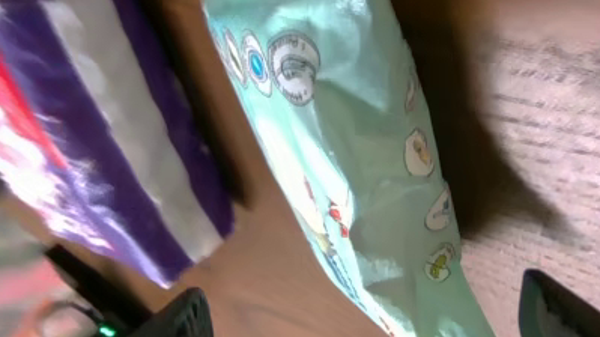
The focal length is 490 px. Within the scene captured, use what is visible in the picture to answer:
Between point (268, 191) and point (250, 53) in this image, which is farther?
point (268, 191)

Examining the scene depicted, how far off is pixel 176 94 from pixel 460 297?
134 mm

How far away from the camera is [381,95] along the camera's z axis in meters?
0.10

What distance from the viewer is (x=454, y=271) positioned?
126 millimetres

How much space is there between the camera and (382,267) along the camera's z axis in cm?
11.5

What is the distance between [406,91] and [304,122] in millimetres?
23

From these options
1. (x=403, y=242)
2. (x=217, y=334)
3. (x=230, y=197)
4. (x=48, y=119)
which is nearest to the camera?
(x=403, y=242)

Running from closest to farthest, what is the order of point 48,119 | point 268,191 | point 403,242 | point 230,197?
point 403,242 < point 48,119 < point 268,191 < point 230,197

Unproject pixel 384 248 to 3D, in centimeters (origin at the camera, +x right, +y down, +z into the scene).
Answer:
(2.0, 1.9, 11.4)

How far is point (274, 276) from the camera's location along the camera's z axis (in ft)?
0.86

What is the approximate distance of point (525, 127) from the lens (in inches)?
4.24

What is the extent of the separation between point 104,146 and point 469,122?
131mm

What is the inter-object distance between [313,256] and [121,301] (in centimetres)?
45.8

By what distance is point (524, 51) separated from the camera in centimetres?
9.7

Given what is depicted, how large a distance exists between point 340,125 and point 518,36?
42 millimetres

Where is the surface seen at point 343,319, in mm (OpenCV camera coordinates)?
(21, 72, 235)

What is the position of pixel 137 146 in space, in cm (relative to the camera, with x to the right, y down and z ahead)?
(-6.0, -0.8, 19.1)

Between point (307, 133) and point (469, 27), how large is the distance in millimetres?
43

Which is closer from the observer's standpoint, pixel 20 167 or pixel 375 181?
pixel 375 181

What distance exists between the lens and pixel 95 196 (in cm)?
19.2

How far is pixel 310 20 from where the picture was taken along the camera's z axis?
0.302ft

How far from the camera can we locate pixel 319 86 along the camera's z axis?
96 millimetres

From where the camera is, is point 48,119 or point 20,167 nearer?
point 48,119
